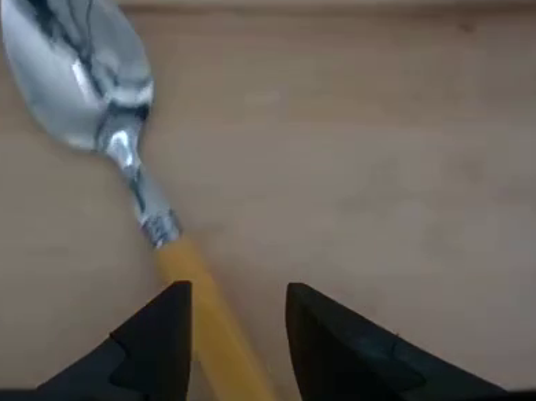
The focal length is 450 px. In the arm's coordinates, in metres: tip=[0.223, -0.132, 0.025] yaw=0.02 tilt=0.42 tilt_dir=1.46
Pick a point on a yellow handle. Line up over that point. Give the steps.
Yellow handle: at (221, 337)
Where the gripper would land: (228, 292)
Error right in the image ≈ -0.004 m
Error up in the image ≈ -0.012 m
Image right, in the arm's axes = (cos(yaw), sin(yaw)) = (cos(0.02), sin(0.02)) = (1.000, 0.020)
Image up, in the arm's axes = (-sin(yaw), cos(yaw)) = (-0.020, 1.000)
Move = error right × image right + error up × image up = -0.004 × (1.000, 0.020) + (-0.012) × (-0.020, 1.000) = (-0.004, -0.012) m
Target = tip + move = (0.223, -0.132) + (-0.004, -0.012) = (0.219, -0.144) m
Length of the move = √((-0.004)² + (-0.012)²) = 0.013 m
Lined up already (within 0.02 m)? 0.013 < 0.02, so yes
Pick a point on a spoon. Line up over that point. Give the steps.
Spoon: at (121, 140)
Where the gripper would land: (228, 292)
Error right in the image ≈ -0.036 m
Error up in the image ≈ 0.051 m
Image right, in the arm's axes = (cos(yaw), sin(yaw)) = (cos(0.02), sin(0.02)) = (1.000, 0.020)
Image up, in the arm's axes = (-sin(yaw), cos(yaw)) = (-0.020, 1.000)
Move = error right × image right + error up × image up = -0.036 × (1.000, 0.020) + 0.051 × (-0.020, 1.000) = (-0.037, 0.050) m
Target = tip + move = (0.223, -0.132) + (-0.037, 0.050) = (0.186, -0.082) m
Length of the move = √((-0.037)² + 0.050²) = 0.062 m
Lined up already (within 0.02 m)? 0.062 ≥ 0.02, so no
